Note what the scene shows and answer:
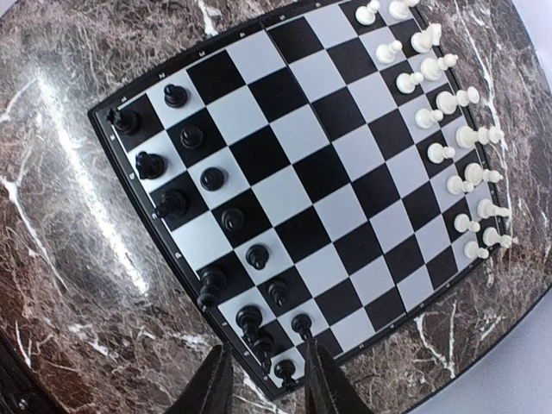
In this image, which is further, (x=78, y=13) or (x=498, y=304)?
(x=498, y=304)

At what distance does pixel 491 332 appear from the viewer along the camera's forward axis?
0.883 ft

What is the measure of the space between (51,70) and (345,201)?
26.3cm

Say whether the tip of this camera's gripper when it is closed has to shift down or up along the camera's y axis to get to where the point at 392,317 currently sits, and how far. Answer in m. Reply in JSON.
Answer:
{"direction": "down", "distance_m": 0.042}

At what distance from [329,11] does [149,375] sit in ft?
1.12

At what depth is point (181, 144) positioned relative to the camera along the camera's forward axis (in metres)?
0.19

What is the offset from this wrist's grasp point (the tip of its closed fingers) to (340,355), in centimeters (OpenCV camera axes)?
(6.1, 7.3, 13.1)

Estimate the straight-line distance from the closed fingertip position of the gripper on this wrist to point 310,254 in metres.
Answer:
0.12

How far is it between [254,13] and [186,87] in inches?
3.34

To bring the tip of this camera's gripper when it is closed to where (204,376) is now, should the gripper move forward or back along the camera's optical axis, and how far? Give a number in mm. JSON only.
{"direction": "back", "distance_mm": 22}

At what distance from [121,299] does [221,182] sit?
130 millimetres

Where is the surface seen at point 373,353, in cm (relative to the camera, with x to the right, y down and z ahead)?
(10.1, 13.9, 24.7)

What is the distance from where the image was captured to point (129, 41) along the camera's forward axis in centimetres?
19.0

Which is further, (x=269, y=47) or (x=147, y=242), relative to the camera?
(x=147, y=242)

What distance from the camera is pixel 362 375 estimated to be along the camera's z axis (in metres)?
0.25

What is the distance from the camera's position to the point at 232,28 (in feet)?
0.60

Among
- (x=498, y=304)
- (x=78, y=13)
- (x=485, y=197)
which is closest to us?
(x=78, y=13)

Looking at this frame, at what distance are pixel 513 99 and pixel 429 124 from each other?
0.528ft

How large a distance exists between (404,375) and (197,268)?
24.5 cm

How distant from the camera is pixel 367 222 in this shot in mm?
211

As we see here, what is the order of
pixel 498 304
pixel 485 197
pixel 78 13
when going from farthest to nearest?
1. pixel 498 304
2. pixel 485 197
3. pixel 78 13

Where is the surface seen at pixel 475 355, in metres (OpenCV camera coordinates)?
(0.256, 0.182, 0.271)

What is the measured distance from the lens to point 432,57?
0.658 ft

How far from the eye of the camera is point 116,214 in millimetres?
206

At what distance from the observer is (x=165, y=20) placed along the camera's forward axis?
191 millimetres

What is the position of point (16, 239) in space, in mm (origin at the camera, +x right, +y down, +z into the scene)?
(-223, 28, 196)

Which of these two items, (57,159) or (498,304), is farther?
(498,304)
